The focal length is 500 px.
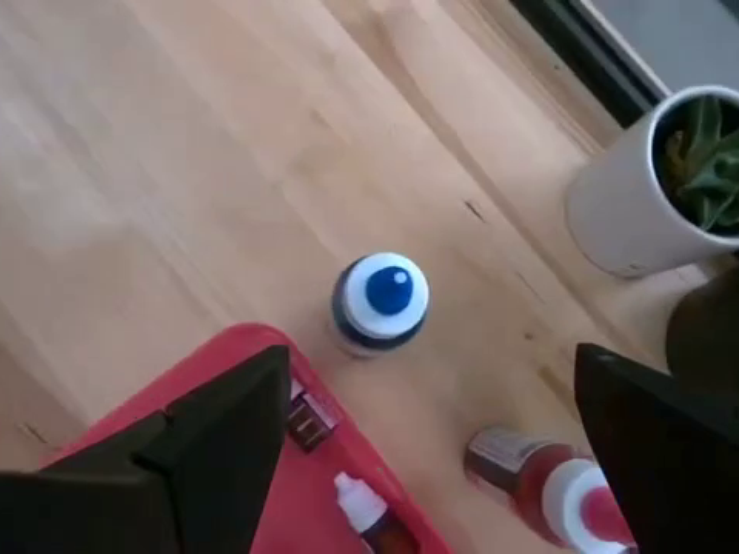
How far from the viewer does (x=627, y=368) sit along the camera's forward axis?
0.289 feet

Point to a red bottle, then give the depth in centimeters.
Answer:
(558,491), 15.8 centimeters

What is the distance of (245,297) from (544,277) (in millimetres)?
157

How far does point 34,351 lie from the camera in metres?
0.235

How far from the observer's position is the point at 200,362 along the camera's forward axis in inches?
7.02

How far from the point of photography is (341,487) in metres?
0.225

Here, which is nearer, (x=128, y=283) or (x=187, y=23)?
(x=128, y=283)

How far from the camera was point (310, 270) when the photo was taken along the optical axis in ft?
0.837

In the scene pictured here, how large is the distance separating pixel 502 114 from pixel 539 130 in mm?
23

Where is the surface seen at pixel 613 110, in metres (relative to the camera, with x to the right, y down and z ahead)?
(0.143, -0.098, 0.285)

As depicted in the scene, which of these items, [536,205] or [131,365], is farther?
[536,205]

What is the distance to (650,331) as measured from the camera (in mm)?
268

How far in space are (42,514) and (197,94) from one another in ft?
0.856

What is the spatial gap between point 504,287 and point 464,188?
5.8 centimetres

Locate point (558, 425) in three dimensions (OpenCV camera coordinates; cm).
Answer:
(9.8, 7.7, 25.4)

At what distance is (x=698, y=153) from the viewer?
0.673 ft

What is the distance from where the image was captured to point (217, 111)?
0.266 metres

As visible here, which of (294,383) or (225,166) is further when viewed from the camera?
(225,166)
